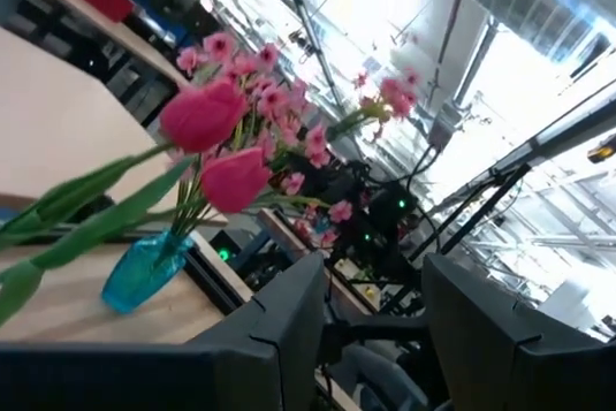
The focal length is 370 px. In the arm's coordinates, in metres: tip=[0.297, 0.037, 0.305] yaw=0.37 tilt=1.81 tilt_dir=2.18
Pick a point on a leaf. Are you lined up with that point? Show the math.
Leaf: at (107, 222)
Where the gripper would land if it went straight down: below the image
Error right in the image ≈ -0.110 m
Error up in the image ≈ 0.102 m
Image right, in the arm's axes = (cos(yaw), sin(yaw)) = (cos(0.37), sin(0.37)) = (0.932, 0.362)
Image up, in the arm's axes = (-sin(yaw), cos(yaw)) = (-0.362, 0.932)
Move = error right × image right + error up × image up = -0.110 × (0.932, 0.362) + 0.102 × (-0.362, 0.932) = (-0.139, 0.055) m
Goal = tip + move = (0.297, 0.037) + (-0.139, 0.055) = (0.158, 0.092) m
Distance to move = √((-0.139)² + 0.055²) = 0.149 m
Lined up (within 0.02 m)? 0.149 ≥ 0.02, so no
